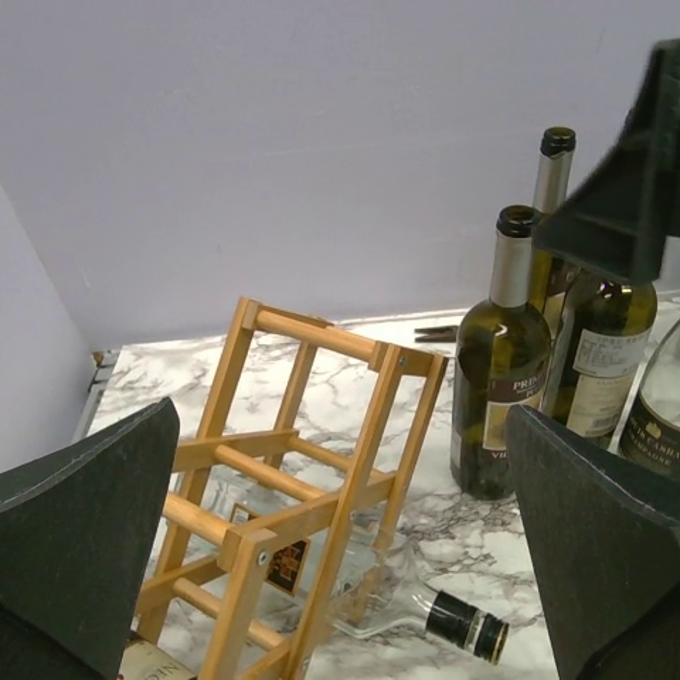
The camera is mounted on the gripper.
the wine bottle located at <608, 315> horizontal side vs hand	right
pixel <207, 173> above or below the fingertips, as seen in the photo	above
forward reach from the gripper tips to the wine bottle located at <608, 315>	22.3 cm
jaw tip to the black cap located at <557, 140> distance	41.0 cm
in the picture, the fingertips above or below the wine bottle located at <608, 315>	below
